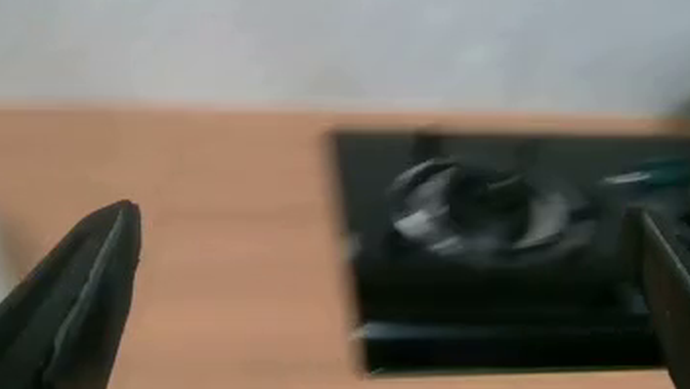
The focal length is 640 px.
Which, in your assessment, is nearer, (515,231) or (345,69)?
(515,231)

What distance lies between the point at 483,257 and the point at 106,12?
582 mm

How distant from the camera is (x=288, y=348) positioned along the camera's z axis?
1.749 ft

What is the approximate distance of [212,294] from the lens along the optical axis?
58.0 centimetres

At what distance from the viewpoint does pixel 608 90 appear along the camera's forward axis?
102.6 cm

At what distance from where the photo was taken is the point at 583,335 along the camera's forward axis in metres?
0.568

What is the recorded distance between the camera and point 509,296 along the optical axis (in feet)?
1.999

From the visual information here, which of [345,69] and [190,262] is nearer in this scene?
[190,262]

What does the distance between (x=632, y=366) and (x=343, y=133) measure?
454 millimetres

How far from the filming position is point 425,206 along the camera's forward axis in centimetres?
72.3

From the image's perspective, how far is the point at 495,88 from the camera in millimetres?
997

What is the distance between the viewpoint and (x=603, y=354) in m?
0.552

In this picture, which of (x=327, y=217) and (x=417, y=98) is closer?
(x=327, y=217)

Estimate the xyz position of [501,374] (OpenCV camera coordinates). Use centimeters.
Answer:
(13.3, 15.3, 53.2)

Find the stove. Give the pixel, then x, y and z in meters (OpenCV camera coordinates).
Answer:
[536, 260], at (0.197, 0.069, 0.655)

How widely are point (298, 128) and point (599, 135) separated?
1.368 ft

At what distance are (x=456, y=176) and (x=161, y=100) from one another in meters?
0.426

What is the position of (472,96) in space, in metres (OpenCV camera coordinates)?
(0.196, -0.149, 1.001)
